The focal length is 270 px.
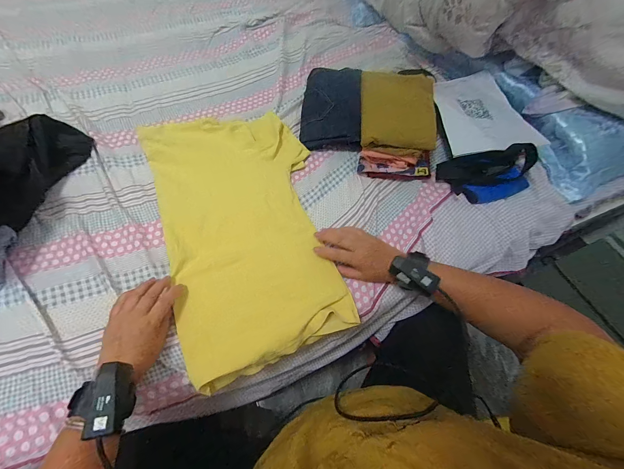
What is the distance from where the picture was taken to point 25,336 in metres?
0.384

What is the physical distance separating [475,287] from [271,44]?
0.857m

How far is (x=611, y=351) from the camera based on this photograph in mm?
259

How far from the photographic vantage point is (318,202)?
54.4cm

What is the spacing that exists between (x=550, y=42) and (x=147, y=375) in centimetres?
90.4

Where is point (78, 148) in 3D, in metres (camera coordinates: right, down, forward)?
(-0.483, -0.177, 0.552)

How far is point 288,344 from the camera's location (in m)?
0.410

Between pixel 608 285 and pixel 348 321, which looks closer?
pixel 348 321

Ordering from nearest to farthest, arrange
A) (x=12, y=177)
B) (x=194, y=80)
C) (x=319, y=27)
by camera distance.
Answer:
(x=12, y=177) → (x=194, y=80) → (x=319, y=27)

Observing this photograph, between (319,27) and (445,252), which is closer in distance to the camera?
(445,252)

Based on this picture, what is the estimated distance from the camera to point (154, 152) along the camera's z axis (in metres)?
0.547

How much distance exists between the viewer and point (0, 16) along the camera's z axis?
78.9 cm

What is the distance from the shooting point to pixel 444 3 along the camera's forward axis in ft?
1.901

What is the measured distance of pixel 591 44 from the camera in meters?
0.453

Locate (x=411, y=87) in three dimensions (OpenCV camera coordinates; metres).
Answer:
(0.209, -0.307, 0.561)

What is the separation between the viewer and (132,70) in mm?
731

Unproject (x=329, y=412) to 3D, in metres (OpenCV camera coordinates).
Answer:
(0.026, 0.266, 0.401)

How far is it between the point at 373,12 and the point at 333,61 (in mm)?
247

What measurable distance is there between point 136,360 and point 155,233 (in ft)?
0.761

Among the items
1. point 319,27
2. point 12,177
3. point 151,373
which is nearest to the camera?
point 151,373

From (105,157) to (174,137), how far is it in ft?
0.490

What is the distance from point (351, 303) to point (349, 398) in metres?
0.151

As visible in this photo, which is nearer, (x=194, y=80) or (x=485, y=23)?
(x=485, y=23)
